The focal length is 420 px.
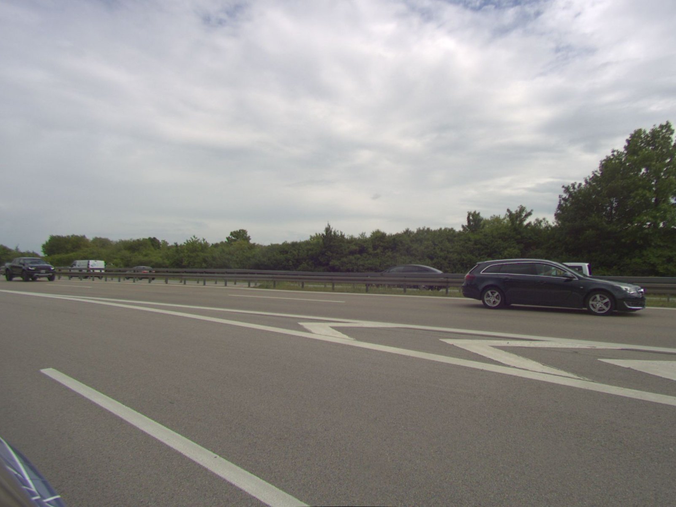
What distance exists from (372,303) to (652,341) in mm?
8827

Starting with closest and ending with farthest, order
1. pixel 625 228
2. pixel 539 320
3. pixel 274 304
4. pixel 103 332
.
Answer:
pixel 103 332 < pixel 539 320 < pixel 274 304 < pixel 625 228

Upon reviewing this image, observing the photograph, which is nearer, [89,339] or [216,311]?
[89,339]

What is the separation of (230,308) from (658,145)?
3552cm

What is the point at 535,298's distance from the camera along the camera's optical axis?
1178 cm

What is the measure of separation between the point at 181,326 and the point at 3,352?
3.19 m

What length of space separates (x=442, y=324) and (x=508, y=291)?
3793 millimetres

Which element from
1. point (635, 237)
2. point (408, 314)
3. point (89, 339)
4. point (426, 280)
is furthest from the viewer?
point (635, 237)

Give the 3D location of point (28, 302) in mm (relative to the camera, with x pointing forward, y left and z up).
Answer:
(16342, 11706, -1802)

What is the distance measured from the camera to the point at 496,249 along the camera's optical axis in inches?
1420

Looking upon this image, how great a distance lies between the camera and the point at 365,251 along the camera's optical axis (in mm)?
44830

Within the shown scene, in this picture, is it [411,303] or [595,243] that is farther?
[595,243]

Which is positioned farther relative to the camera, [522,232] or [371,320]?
[522,232]

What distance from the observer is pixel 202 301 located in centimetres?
1598

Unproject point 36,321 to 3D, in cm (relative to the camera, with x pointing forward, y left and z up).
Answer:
(1077, 749, -166)

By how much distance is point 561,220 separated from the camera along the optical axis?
3253 centimetres

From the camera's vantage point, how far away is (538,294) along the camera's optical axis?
38.7 feet

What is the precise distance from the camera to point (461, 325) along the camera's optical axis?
9101 millimetres

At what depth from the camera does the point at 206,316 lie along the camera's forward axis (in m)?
11.2

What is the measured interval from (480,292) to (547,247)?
85.4ft

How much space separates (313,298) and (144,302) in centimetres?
626

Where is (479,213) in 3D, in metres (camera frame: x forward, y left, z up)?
(41.16, -14.00, 3.79)

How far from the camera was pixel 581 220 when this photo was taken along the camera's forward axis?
3286cm
